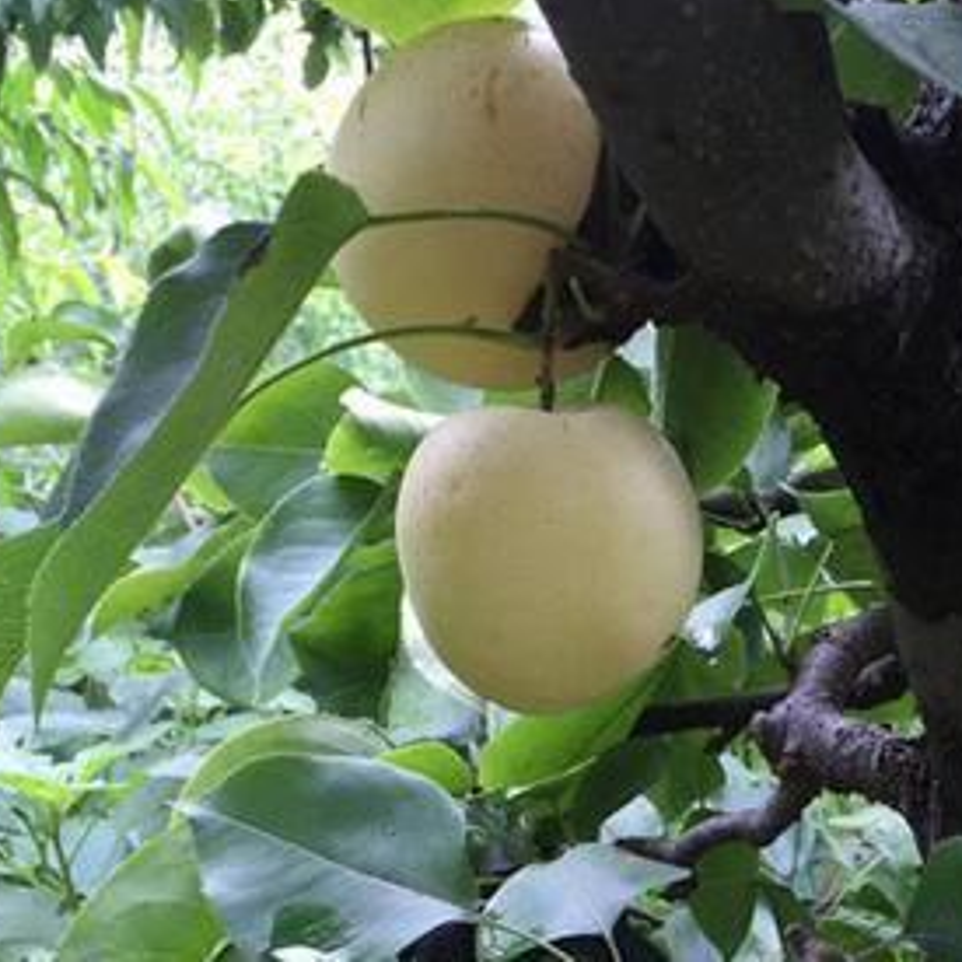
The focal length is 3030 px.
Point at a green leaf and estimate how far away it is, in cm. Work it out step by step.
Pixel: (176, 400)
Edge pixels: (36, 701), (316, 176)
Span in the image = √((316 - 36)² + (701 - 176)²) = 595 px
Real span ≈ 12.7 cm
Distance from the camera = focal length · real span / span in the image = 3030 · 12.7 / 595 = 64.7 cm
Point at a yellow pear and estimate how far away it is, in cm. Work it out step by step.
Pixel: (467, 162)
Edge pixels: (453, 379), (481, 22)
Span in the image = √((481 - 453)² + (379 - 22)²) = 358 px
Real span ≈ 8.4 cm
Distance from the camera = focal length · real span / span in the image = 3030 · 8.4 / 358 = 71.1 cm
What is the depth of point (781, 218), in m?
0.630
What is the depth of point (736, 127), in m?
0.616
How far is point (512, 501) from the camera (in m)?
0.741
